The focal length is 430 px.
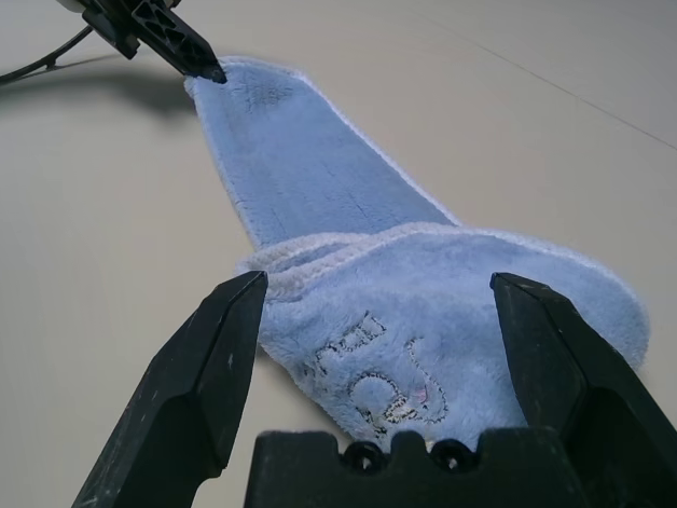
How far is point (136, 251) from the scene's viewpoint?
225 millimetres

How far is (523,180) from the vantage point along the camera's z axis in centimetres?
31.9

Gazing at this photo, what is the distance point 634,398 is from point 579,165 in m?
0.325

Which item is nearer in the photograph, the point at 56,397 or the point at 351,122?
the point at 56,397

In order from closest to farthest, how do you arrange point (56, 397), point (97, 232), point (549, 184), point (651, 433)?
point (651, 433)
point (56, 397)
point (97, 232)
point (549, 184)

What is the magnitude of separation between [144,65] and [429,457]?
435 mm

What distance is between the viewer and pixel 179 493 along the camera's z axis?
0.077 metres

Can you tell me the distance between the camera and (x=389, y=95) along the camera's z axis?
40.1 centimetres

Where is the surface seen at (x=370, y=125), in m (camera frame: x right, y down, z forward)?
(0.027, -0.107, 0.354)

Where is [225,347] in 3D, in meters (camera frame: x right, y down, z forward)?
(-0.025, 0.021, 0.093)

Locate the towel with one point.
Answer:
[425, 306]

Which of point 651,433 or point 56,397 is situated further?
point 56,397

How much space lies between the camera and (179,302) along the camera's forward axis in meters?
0.204

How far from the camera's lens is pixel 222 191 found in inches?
10.63

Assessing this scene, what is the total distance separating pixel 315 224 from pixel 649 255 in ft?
0.706

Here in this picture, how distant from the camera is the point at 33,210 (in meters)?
0.239

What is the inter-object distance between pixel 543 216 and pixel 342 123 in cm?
16.3

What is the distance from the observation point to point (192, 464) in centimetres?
8.2
